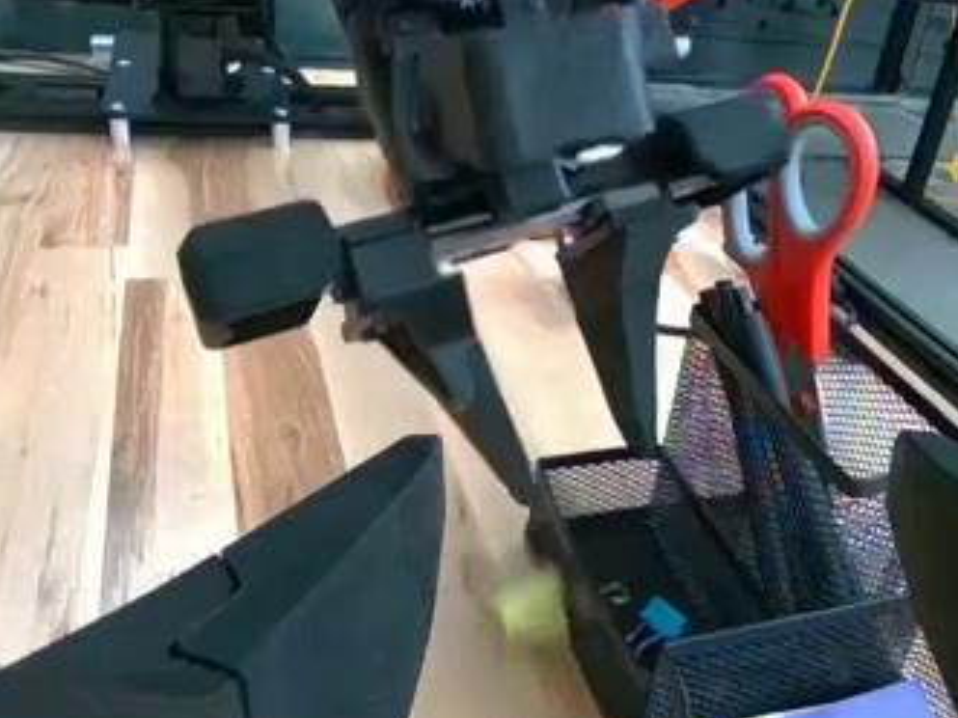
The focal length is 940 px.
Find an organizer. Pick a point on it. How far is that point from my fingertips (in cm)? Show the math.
Where the fingertips would meet: at (685, 471), depth ~ 10.9 cm
Organizer: at (733, 525), depth ~ 33.7 cm
Ahead = object depth - fingertip depth = 33.7 - 10.9 = 22.8 cm
Right of the fingertips ~ 4.0 cm
Down from the fingertips ~ 5.8 cm
Straight-line distance = sqrt(ahead**2 + right**2 + down**2) = sqrt(22.8**2 + 4.0**2 + 5.8**2) = 23.9 cm
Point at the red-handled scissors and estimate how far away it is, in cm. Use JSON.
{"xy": [785, 262], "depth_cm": 32.6}
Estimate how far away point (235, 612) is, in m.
0.064
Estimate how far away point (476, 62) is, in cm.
24.5
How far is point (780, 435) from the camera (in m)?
0.314
